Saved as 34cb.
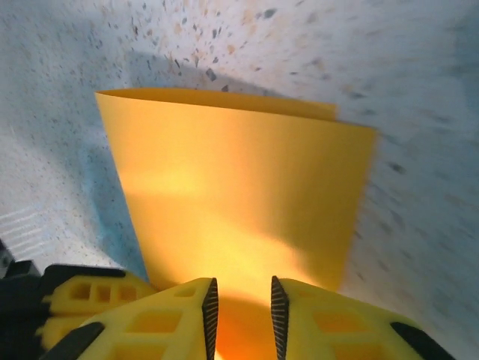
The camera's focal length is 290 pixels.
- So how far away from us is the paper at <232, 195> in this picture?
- 10.4 cm
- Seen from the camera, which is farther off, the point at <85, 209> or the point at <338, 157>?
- the point at <85, 209>
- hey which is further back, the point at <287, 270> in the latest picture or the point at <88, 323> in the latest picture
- the point at <287, 270> in the latest picture
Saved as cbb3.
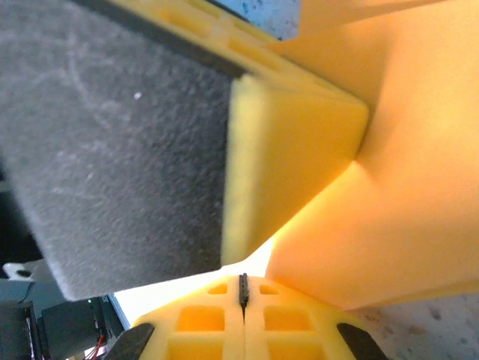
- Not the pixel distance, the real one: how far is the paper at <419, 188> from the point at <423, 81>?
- 2.1 cm
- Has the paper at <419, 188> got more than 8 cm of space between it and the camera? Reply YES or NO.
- NO
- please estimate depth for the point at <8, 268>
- 6.7 cm
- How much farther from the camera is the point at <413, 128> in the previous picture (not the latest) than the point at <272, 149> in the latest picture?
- 2.5 cm
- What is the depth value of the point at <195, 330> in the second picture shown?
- 7.1 cm
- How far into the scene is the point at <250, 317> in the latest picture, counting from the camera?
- 6.5 cm
